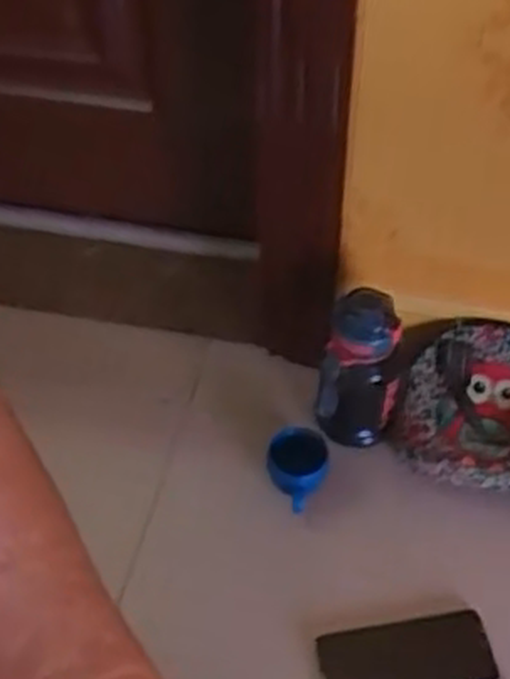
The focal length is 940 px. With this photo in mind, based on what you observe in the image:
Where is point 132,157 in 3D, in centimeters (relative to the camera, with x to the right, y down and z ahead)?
(-16.9, -24.9, 128.0)

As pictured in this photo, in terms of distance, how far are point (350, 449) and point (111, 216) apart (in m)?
0.51

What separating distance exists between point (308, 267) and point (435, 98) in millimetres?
357

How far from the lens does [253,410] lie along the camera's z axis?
1.10m

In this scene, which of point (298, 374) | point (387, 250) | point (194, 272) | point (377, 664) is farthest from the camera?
point (194, 272)

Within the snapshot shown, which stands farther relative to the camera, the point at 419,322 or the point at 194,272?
the point at 194,272

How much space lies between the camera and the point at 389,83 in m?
0.90

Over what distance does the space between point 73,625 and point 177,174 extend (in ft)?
3.45

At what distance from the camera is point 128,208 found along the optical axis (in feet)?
4.33

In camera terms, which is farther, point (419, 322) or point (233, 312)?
point (233, 312)

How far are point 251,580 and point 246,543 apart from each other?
39 millimetres

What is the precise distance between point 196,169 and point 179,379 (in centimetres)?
30.8

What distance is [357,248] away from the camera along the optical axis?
3.415 ft

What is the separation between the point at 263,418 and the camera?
108.9 centimetres

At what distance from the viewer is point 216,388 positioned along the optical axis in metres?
1.13

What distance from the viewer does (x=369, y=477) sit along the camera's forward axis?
1037 millimetres

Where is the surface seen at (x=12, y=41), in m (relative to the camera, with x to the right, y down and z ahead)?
(-0.277, -0.340, 1.059)

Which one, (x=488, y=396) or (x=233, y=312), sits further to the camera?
(x=233, y=312)

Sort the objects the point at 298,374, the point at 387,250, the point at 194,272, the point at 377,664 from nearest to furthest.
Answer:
the point at 377,664 → the point at 387,250 → the point at 298,374 → the point at 194,272

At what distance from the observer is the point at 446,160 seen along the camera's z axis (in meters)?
0.94

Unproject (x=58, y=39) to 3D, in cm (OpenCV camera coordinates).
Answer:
(-23.2, -35.1, 108.4)

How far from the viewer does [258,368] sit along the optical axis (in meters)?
1.16

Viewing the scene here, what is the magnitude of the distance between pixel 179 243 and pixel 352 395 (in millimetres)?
356
